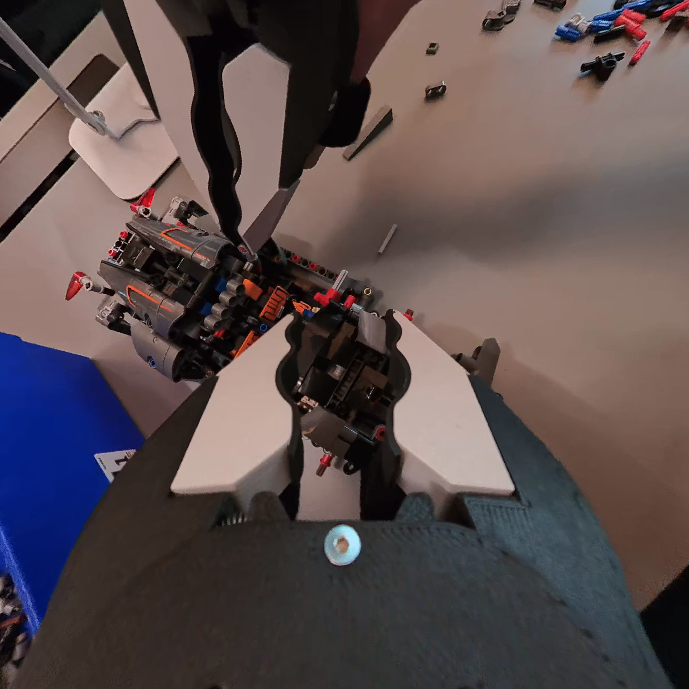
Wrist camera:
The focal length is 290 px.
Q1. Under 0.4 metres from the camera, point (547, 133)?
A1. yes

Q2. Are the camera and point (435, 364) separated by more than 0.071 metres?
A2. yes

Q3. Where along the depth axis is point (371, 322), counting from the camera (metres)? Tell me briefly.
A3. Somewhere near 0.16 metres.

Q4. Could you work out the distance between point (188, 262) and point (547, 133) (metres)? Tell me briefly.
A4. 0.26 metres

